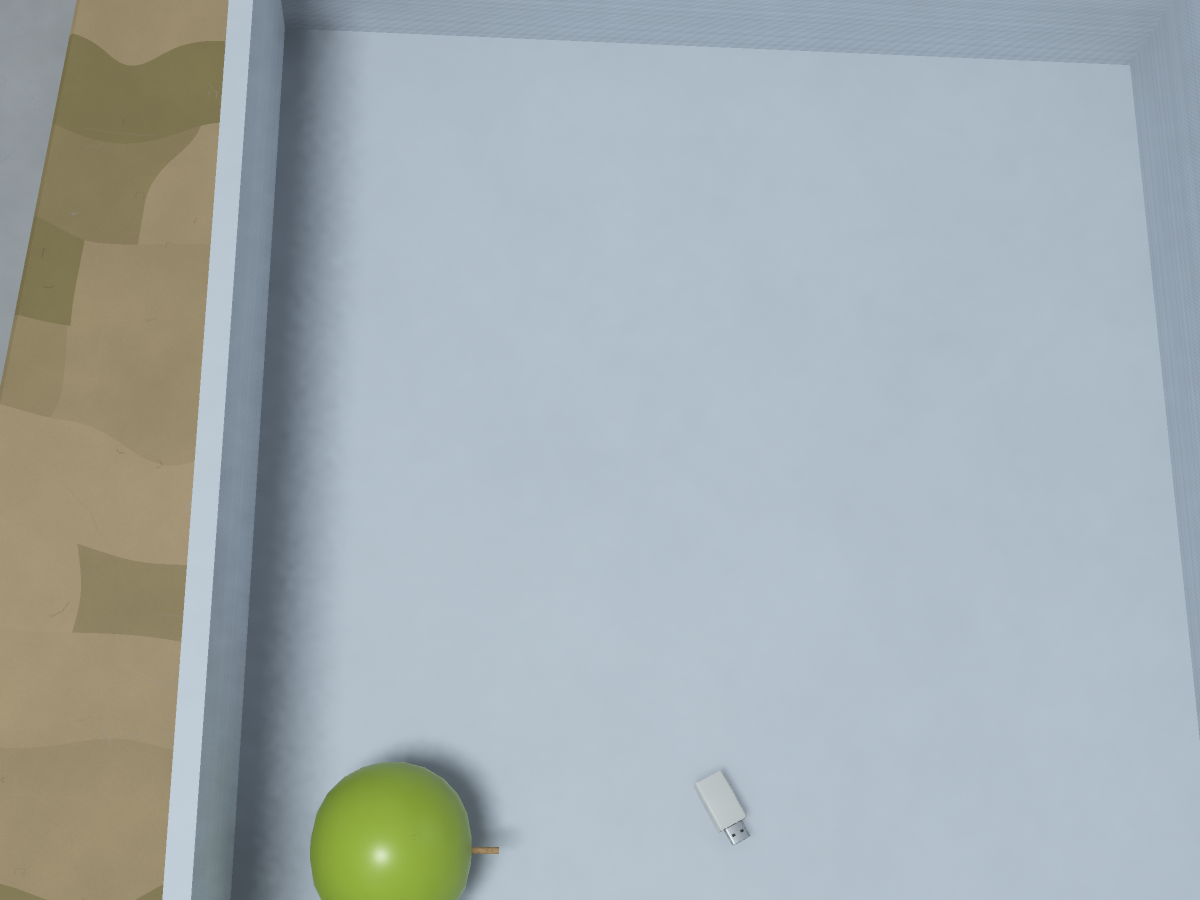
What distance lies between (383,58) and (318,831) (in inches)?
13.66

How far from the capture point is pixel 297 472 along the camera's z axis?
0.77 meters

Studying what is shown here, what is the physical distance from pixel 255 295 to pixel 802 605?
251 millimetres

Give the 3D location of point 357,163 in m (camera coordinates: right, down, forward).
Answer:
(-0.105, -0.124, 0.822)

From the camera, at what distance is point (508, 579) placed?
76.7 cm

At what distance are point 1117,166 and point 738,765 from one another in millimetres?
323

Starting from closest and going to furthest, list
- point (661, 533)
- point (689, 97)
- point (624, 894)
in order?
1. point (624, 894)
2. point (661, 533)
3. point (689, 97)

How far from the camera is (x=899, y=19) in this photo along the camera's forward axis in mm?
834

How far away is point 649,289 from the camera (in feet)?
2.67

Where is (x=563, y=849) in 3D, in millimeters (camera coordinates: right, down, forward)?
(-14, 154, 734)

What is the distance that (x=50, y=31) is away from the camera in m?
1.71

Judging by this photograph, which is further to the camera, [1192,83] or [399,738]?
[1192,83]

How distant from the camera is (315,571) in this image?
76.2cm

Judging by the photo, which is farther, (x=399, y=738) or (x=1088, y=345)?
(x=1088, y=345)

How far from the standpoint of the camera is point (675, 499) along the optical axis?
78.4 centimetres

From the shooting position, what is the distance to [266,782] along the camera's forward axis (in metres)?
0.73

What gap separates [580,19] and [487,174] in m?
0.08

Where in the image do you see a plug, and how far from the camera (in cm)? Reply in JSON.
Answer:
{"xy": [723, 807], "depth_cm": 73.6}
